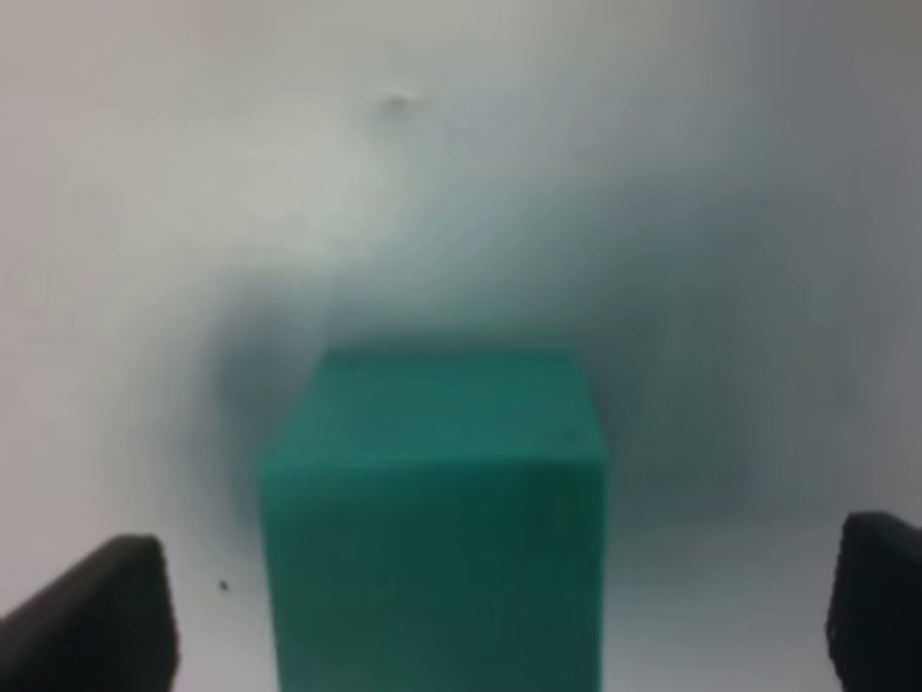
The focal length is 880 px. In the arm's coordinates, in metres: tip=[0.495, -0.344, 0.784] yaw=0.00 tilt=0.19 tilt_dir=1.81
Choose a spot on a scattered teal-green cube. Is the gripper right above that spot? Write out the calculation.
Scattered teal-green cube: pixel (431, 519)
Going straight down, the gripper lands at: (482, 565)
Error right in the image: about -0.006 m
Error up in the image: about 0.012 m
Image right, in the arm's axes = (cos(yaw), sin(yaw)) = (cos(0.00), sin(0.00)) = (1.000, 0.000)
Image up, in the arm's axes = (-sin(yaw), cos(yaw)) = (0.000, 1.000)
Move = error right * image right + error up * image up = -0.006 * (1.000, 0.000) + 0.012 * (0.000, 1.000) = (-0.006, 0.012) m
New position = tip + move = (0.495, -0.344) + (-0.006, 0.012) = (0.489, -0.332) m
Distance to move = sqrt((-0.006)^2 + 0.012^2) = 0.013 m
Lined up (within 0.02 m)? 0.013 < 0.02, so yes
